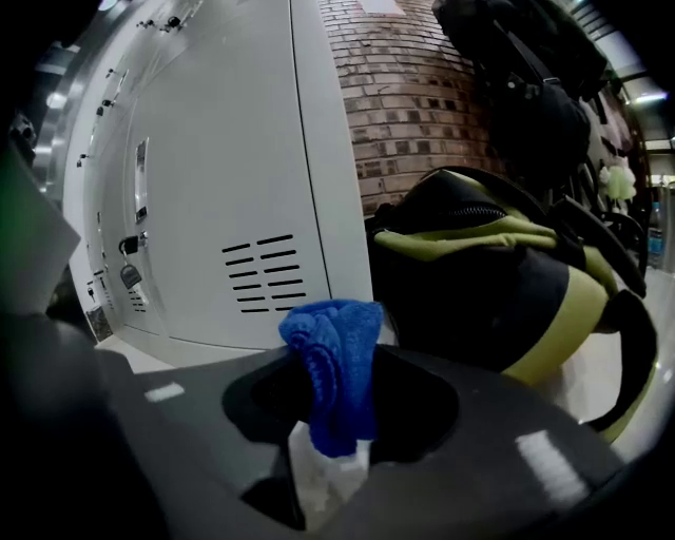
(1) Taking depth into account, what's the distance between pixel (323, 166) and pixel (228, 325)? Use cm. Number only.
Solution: 16.2
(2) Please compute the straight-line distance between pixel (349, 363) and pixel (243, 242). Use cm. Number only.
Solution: 11.1
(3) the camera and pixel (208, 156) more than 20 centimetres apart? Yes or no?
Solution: no
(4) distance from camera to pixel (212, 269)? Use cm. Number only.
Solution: 11.9
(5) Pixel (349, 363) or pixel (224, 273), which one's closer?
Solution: pixel (349, 363)
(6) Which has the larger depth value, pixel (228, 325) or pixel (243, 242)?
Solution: pixel (228, 325)
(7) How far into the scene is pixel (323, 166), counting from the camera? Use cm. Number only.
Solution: 9.1
